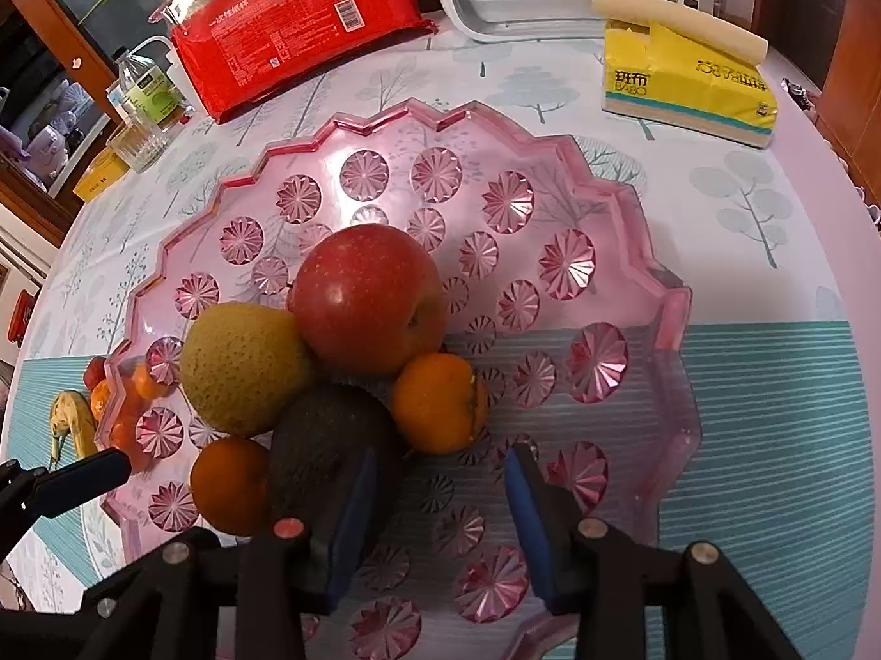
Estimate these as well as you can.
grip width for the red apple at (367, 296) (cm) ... 6.0
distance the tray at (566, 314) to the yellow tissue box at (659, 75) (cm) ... 20.2
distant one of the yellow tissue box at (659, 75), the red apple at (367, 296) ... yellow tissue box
